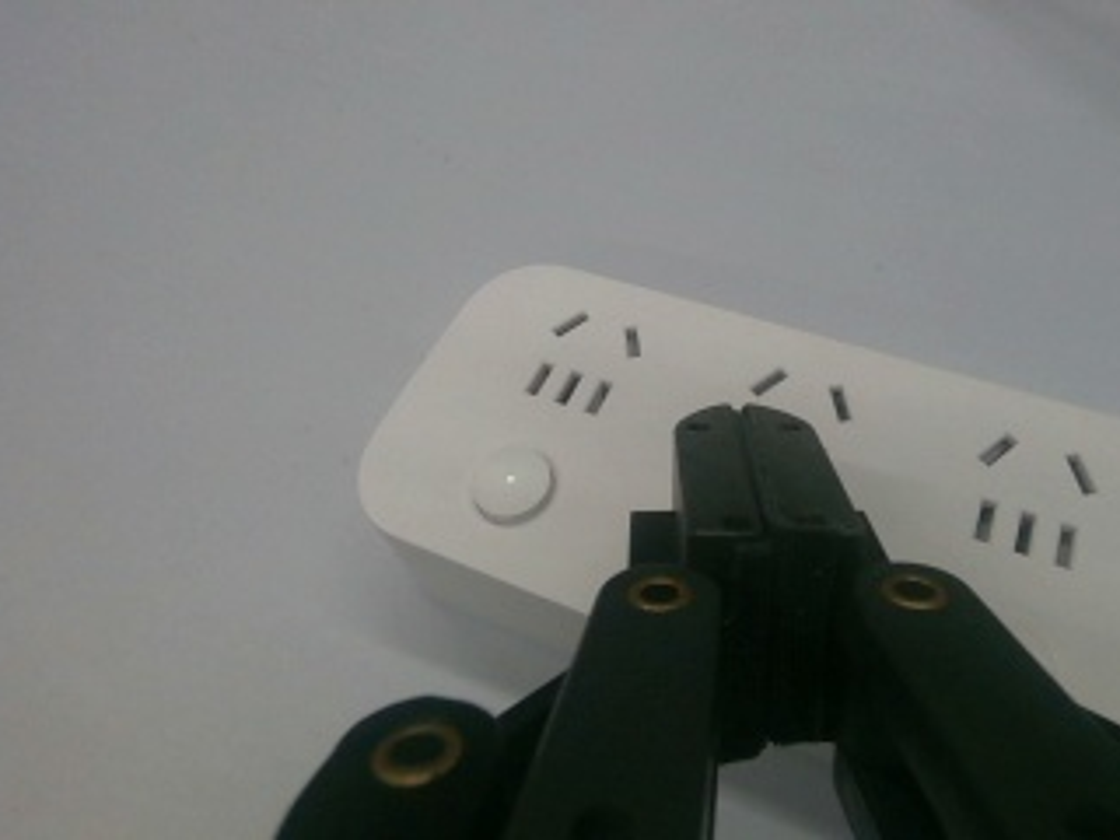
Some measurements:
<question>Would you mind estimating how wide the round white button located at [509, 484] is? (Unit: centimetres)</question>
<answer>1.4 centimetres</answer>
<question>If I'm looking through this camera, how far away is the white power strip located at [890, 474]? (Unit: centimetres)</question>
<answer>13.4 centimetres</answer>
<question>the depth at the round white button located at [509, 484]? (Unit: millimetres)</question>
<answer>135 millimetres</answer>
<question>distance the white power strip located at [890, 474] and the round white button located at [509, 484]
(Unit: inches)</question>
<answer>2.6 inches</answer>
